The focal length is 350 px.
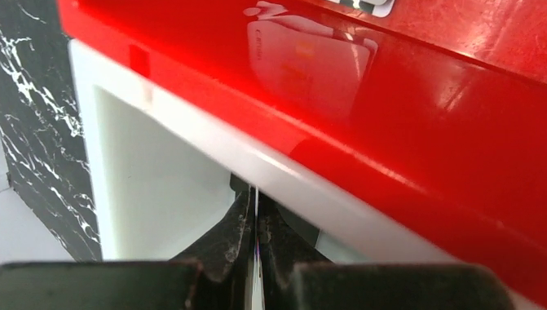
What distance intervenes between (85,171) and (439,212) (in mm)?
339

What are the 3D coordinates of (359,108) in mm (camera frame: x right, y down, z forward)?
(17, -9, 70)

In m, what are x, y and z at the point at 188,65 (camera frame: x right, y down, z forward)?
(-0.018, -0.019, 0.074)

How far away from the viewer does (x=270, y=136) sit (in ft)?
0.224

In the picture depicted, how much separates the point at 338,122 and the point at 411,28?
71 mm

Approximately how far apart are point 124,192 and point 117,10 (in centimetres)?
6.9

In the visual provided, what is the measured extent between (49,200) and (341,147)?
0.475 meters

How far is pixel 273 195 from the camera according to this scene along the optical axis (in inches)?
2.92

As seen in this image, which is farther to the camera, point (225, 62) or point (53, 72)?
point (53, 72)

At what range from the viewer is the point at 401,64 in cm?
9.6

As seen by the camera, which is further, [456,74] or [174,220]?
[174,220]

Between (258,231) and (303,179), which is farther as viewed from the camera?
(258,231)

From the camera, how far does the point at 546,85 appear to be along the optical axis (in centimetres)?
10.1

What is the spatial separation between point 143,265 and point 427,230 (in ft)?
0.144

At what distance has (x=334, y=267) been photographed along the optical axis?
1.34 inches

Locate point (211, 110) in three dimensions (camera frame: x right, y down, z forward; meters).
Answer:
(-0.013, -0.009, 0.074)

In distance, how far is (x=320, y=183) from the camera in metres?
0.066

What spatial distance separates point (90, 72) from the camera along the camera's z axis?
0.097 metres

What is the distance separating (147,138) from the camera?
0.415 feet

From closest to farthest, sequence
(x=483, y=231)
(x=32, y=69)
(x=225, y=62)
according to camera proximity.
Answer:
(x=483, y=231)
(x=225, y=62)
(x=32, y=69)

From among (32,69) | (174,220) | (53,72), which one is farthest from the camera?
(32,69)

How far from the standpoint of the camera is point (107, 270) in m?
0.033

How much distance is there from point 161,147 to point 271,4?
0.067 m
